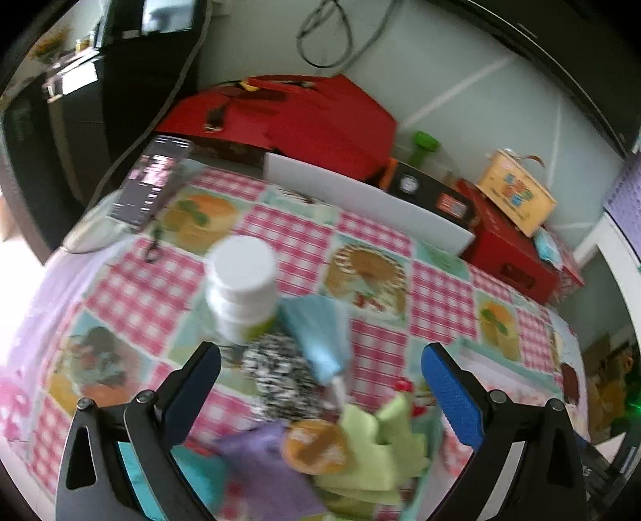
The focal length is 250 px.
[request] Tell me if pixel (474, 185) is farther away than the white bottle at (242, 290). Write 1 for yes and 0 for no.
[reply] 1
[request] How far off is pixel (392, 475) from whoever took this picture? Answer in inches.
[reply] 5.5in
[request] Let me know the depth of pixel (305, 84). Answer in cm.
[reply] 40.2cm
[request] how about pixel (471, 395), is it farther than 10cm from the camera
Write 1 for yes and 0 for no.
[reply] 0
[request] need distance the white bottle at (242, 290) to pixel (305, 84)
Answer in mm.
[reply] 481mm
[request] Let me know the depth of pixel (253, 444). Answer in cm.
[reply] 16.2cm
